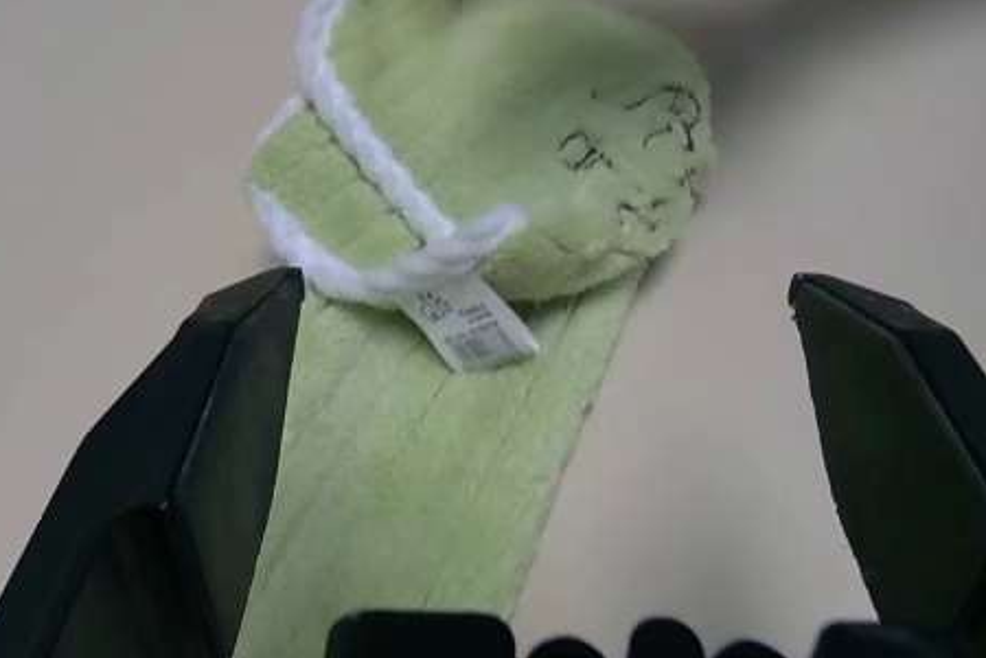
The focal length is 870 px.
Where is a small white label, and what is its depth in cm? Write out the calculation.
Pixel: (465, 319)
Endpoints: (438, 285), (503, 365)
Size in the image = √((503 − 438)² + (365 − 285)²) = 103 px
True size ≈ 2.7 cm
Distance from the camera = focal length × true size ÷ size in the image = 870 × 2.7 ÷ 103 = 22.8 cm
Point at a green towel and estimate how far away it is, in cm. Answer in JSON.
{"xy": [542, 121], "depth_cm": 23.9}
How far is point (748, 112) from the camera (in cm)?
29.2
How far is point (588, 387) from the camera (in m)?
0.221
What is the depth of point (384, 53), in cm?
24.7
